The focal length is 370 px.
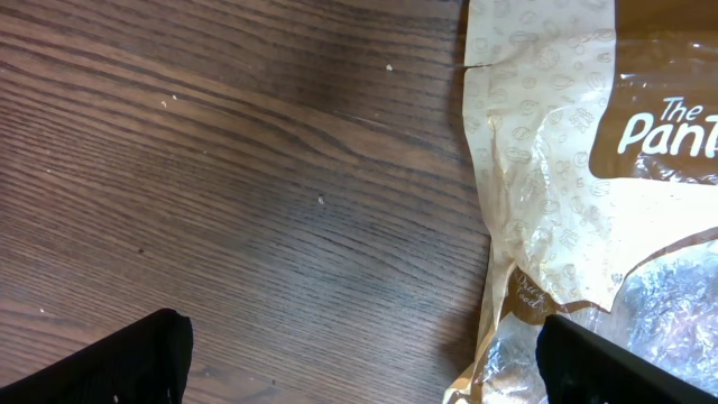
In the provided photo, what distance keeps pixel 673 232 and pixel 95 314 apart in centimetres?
28.4

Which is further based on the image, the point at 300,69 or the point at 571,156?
the point at 300,69

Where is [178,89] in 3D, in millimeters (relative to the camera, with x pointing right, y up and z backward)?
(-78, 49, -156)

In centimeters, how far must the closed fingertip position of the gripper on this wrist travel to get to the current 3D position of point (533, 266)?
7.1

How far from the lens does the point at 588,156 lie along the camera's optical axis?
0.383 feet

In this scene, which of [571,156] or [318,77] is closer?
[571,156]

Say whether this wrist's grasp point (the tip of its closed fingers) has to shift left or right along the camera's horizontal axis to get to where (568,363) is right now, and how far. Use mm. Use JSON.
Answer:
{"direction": "right", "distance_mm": 49}

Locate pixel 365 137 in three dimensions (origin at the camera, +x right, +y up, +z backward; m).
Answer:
(0.002, 0.027, -0.152)

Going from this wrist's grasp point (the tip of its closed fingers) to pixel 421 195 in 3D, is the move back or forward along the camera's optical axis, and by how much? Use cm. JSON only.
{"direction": "forward", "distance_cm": 6.3}

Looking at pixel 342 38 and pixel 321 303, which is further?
pixel 321 303

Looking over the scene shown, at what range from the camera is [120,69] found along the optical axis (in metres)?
0.157

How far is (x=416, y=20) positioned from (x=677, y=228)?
0.375ft

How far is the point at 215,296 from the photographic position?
196 millimetres

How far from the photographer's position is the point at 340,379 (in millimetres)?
204

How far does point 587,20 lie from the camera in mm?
112

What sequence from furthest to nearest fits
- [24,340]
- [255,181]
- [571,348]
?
[24,340] → [255,181] → [571,348]

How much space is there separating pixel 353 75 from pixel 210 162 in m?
0.077

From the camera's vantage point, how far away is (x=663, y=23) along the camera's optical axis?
0.109 m

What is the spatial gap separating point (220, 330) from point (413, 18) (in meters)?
0.185

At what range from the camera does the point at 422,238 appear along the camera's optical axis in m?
0.165

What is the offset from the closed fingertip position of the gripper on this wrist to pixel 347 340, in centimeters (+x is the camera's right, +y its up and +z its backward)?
(-0.6, -3.9, -9.8)

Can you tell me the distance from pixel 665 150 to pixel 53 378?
0.164 meters

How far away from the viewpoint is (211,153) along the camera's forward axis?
0.165 metres

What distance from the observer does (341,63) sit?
0.143 meters

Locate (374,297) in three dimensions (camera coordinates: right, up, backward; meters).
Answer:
(0.007, -0.047, -0.181)

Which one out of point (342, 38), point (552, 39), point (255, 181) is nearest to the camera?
point (552, 39)

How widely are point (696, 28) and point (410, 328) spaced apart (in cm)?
15.7
